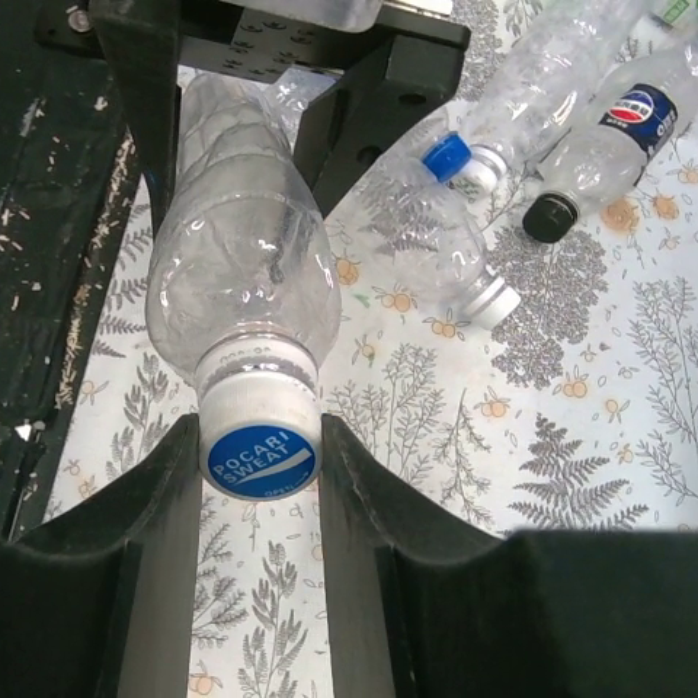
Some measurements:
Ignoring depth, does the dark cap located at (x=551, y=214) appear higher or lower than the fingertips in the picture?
The dark cap located at (x=551, y=214) is higher in the picture.
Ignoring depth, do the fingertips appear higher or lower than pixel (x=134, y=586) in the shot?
In the shot, the fingertips appear higher than pixel (x=134, y=586).
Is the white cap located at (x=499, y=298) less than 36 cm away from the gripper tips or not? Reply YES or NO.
YES
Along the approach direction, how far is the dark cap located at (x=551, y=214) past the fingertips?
23.3 cm or so.
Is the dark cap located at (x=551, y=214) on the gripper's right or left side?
Easy: right.
